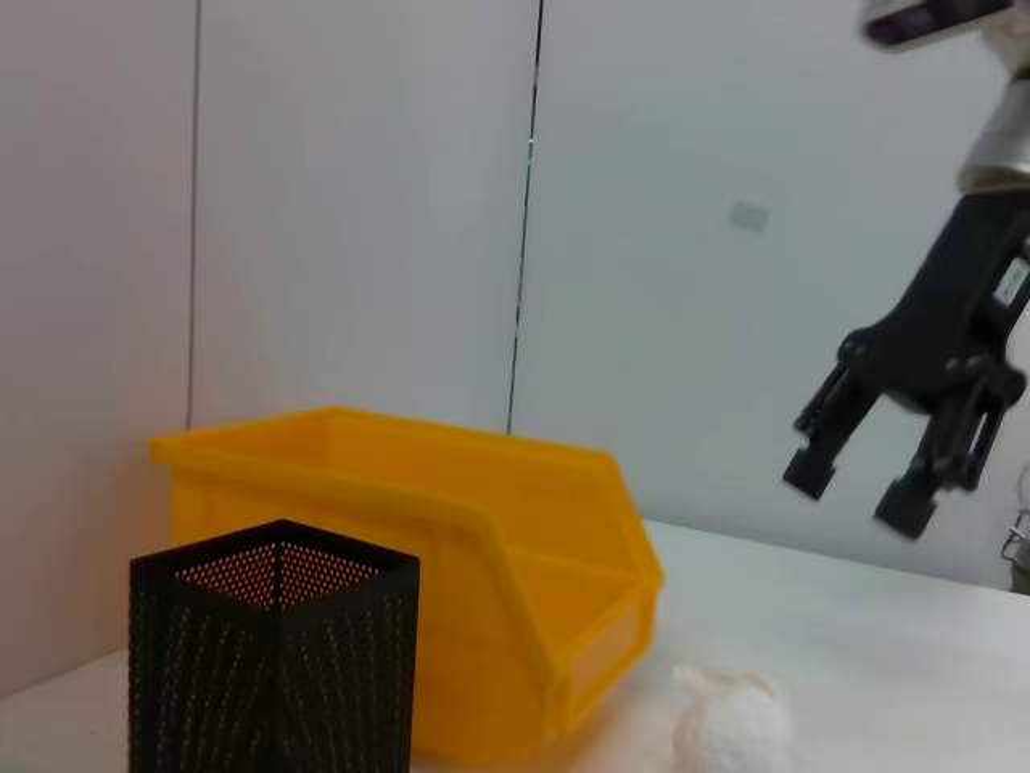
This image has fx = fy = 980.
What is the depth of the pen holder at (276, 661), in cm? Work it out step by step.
True size ≈ 9.6 cm
Edge pixels: (129, 646), (416, 646)
Apparent size = 416 - 129 = 287 px
Depth = focal length · true size / apparent size = 980 · 9.6 / 287 = 32.8 cm
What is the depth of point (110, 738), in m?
0.430
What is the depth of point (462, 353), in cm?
81.4
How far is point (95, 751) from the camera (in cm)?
41.9
